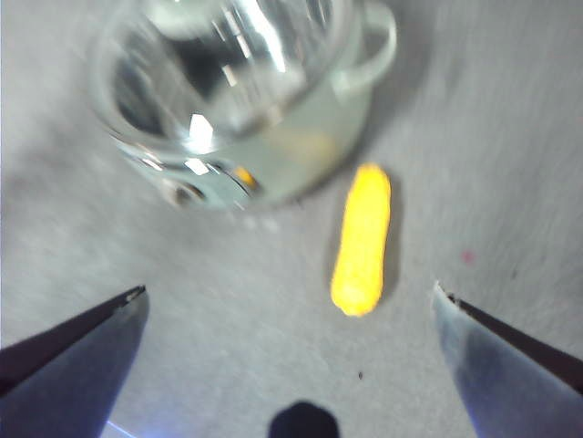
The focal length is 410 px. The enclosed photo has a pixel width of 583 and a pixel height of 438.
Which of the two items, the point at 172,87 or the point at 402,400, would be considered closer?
the point at 402,400

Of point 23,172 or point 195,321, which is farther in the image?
point 23,172

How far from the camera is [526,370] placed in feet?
0.230

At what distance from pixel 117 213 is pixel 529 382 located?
18.17 inches

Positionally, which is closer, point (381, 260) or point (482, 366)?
point (482, 366)

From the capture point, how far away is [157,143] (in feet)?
1.015

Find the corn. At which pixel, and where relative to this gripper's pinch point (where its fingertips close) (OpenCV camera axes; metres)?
[363,238], offset (0.055, -0.011, 0.232)

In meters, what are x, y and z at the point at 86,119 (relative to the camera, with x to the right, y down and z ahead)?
(-0.272, -0.126, 0.527)

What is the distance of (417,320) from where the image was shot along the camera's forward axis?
1.120 ft

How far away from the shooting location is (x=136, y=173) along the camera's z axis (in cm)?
47.5

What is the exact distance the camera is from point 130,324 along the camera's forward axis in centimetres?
9.5

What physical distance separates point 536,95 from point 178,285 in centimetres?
38.4

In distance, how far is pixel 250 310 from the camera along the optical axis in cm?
38.2

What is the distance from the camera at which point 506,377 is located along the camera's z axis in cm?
7.6

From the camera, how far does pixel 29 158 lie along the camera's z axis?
529 millimetres

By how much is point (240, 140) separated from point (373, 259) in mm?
150

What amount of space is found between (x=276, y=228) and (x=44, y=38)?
0.496m

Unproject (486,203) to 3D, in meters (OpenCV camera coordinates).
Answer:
(0.162, -0.012, 0.356)
